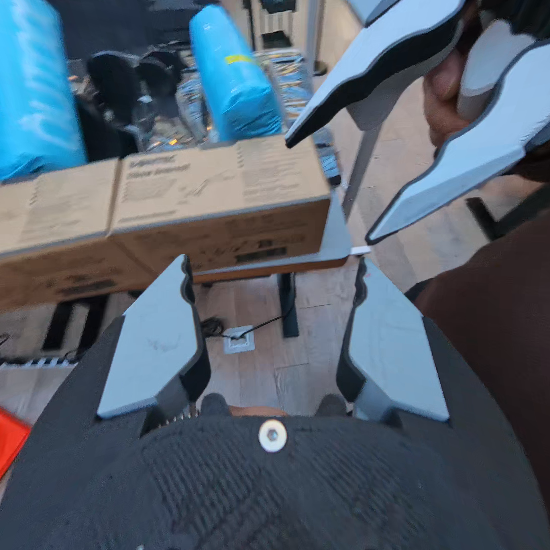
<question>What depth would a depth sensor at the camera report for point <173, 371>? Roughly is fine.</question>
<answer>About 7 cm.</answer>
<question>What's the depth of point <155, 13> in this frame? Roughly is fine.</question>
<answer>About 170 cm.</answer>
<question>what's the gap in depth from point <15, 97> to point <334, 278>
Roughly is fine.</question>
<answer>About 95 cm.</answer>
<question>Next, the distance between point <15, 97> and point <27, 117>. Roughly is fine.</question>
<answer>About 3 cm.</answer>
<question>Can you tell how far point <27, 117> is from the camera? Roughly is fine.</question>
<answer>About 34 cm.</answer>
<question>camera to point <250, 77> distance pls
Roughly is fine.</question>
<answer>About 35 cm.</answer>
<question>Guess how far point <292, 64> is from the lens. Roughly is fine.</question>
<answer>About 65 cm.</answer>
